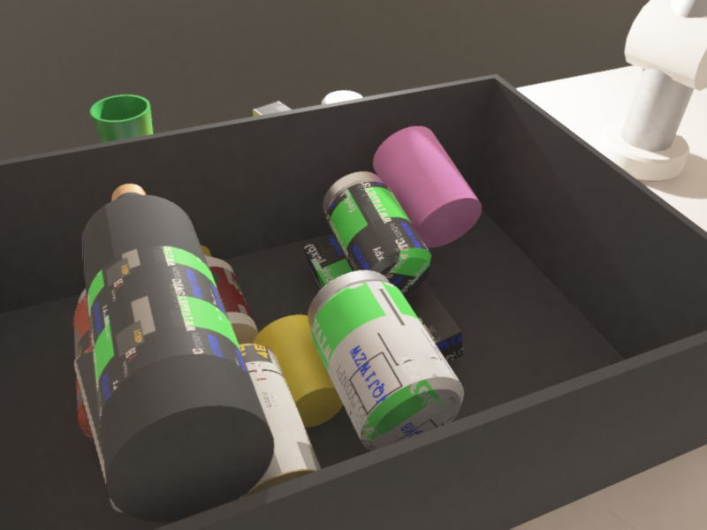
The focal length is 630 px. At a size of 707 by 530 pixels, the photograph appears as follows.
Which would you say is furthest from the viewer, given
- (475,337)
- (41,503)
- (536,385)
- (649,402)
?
(475,337)

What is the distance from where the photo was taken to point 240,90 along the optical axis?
2831mm

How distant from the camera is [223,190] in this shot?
666 millimetres

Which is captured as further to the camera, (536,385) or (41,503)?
(536,385)

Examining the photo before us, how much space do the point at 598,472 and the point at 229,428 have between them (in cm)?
31.1

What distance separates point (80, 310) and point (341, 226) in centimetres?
24.4

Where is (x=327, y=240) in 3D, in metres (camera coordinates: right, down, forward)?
(-0.028, -0.026, 0.687)

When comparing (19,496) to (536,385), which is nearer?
(19,496)

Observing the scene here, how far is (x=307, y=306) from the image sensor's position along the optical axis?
671mm

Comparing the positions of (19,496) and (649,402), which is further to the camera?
(19,496)

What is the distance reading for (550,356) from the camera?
2.051 ft

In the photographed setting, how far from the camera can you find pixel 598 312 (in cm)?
64.4

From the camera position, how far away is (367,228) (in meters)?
0.58

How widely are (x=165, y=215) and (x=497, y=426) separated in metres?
0.28

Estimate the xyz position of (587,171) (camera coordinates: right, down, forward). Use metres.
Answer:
(0.224, -0.090, 0.609)

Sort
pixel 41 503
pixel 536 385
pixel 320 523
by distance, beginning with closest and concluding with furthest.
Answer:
pixel 320 523 → pixel 41 503 → pixel 536 385

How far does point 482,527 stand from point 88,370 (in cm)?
31.1

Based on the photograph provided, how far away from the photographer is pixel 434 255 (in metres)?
0.74

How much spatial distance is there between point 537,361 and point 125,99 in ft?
1.88

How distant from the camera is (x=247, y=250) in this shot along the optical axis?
0.73 metres

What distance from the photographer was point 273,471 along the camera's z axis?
0.43 m

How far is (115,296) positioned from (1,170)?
256 mm

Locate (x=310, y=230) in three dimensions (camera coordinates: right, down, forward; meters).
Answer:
(-0.050, -0.041, 0.747)
